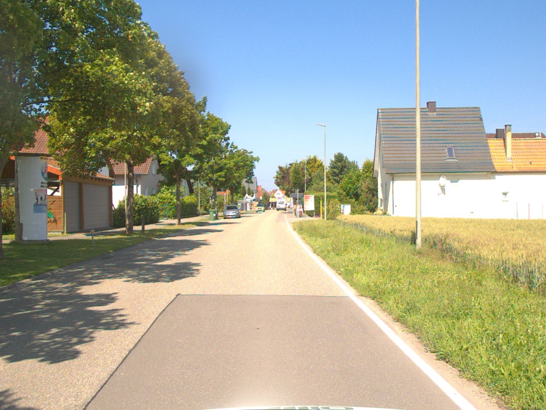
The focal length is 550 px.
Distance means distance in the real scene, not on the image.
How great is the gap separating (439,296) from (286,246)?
11.9 metres

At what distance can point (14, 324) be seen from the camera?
7.28 metres

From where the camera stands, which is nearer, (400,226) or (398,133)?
(400,226)

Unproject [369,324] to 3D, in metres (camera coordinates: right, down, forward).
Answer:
(1.24, 1.46, 7.09)

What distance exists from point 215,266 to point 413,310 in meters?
6.75

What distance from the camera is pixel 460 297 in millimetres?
8055

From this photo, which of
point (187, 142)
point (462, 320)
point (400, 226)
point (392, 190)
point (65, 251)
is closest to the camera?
point (462, 320)

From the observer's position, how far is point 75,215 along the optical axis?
31.0 meters

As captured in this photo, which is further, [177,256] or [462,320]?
[177,256]

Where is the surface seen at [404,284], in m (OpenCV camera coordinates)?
(2.01, 1.16, 8.40)

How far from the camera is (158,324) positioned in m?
7.02

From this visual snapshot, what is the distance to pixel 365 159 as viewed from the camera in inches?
2398

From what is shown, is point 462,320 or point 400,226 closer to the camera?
point 462,320

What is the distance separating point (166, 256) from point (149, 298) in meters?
7.75

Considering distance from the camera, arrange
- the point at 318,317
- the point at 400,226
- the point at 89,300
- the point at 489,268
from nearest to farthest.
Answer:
the point at 318,317 → the point at 89,300 → the point at 489,268 → the point at 400,226

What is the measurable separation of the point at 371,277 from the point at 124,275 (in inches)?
215

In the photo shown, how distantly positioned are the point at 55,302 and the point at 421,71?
11.2 m

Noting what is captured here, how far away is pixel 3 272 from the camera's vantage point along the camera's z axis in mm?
12951

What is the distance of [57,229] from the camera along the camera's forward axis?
28962 mm

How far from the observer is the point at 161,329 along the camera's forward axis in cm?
674

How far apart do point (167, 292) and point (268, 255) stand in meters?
6.98

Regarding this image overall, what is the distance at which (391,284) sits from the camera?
941 centimetres

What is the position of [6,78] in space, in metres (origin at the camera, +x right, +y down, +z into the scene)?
(-7.23, -3.27, 15.03)
